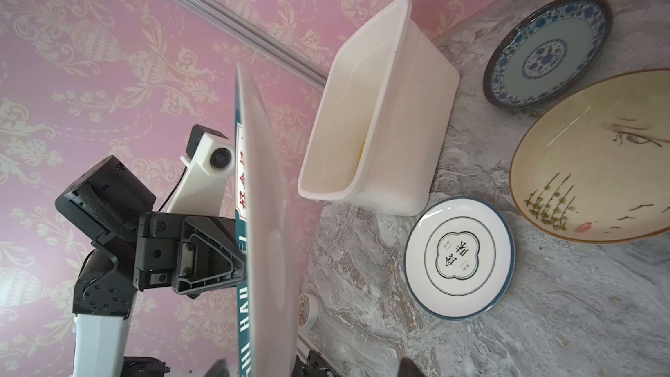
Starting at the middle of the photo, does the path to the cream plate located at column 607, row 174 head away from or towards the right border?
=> towards
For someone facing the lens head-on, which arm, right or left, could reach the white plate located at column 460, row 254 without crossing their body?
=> left
